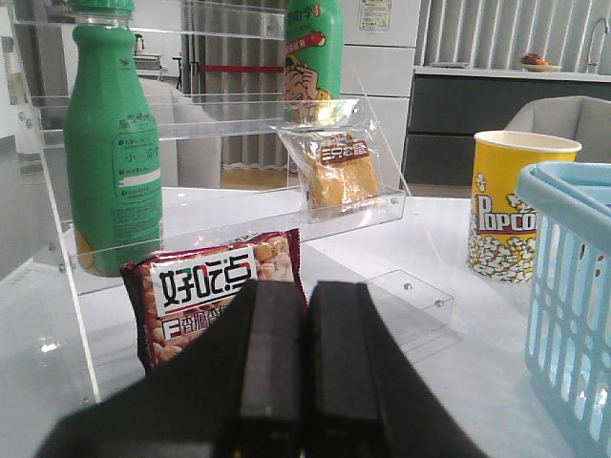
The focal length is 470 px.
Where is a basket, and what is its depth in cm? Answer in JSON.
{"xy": [572, 306], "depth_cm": 33.9}
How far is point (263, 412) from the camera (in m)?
0.07
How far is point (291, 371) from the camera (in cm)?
8.0
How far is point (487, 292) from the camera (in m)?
0.58
